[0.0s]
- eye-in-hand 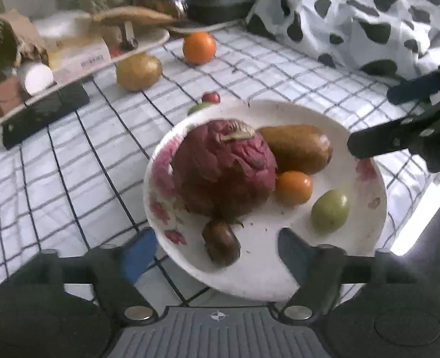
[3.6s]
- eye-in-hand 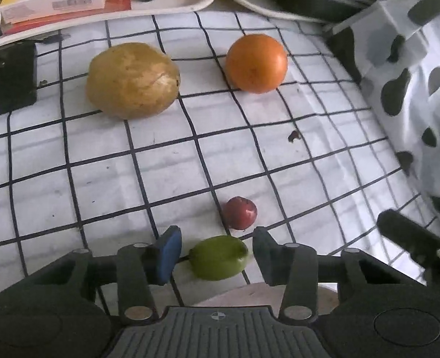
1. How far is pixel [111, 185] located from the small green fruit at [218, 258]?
3.3 inches
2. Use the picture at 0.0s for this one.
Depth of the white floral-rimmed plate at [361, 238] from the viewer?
7.3 inches
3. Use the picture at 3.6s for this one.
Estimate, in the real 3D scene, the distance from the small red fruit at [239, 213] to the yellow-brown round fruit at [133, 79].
4.2 inches
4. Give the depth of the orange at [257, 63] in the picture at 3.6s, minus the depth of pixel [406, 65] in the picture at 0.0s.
-4.8 inches
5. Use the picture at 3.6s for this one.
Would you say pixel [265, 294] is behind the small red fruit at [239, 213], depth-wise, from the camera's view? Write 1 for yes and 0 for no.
0
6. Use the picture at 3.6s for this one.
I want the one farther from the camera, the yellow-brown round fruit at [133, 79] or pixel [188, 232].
Pixel [188, 232]
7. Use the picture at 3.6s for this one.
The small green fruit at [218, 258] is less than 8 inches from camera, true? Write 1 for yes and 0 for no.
1
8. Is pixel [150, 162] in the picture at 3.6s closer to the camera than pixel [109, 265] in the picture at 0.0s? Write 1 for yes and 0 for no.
0
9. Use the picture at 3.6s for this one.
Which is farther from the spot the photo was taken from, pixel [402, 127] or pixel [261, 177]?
Pixel [402, 127]
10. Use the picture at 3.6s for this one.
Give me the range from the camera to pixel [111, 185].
6.7 inches
